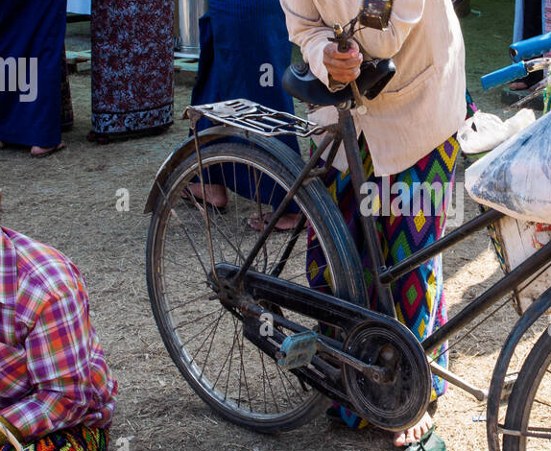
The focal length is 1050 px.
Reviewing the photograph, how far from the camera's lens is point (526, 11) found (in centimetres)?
668

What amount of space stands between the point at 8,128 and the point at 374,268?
13.2 feet

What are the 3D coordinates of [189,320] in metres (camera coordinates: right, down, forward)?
(-0.31, 0.35, 3.91)

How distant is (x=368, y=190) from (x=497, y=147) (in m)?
0.54

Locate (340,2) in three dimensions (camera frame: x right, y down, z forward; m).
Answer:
(0.16, -0.54, 2.57)

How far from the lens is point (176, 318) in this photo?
12.8 ft

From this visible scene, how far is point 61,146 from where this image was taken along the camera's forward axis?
6.28m

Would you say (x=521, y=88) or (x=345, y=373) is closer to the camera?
(x=345, y=373)

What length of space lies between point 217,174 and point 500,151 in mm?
1472

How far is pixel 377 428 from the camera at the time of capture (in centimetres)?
308

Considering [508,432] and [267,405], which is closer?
[508,432]

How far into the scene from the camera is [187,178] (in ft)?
10.5

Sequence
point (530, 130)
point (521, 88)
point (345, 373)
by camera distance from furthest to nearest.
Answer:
point (521, 88), point (345, 373), point (530, 130)

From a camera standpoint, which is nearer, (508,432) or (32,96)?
(508,432)

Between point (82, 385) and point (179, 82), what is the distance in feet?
17.8

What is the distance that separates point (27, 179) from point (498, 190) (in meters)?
4.03

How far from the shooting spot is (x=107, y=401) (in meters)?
2.84

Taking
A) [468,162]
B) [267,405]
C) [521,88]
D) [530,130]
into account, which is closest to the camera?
[530,130]

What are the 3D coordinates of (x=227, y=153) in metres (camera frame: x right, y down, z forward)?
(-0.13, -0.21, 3.07)

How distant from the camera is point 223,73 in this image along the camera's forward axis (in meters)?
4.70

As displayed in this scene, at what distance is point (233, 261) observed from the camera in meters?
3.91

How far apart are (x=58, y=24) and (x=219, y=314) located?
9.95 feet

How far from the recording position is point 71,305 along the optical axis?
268 centimetres
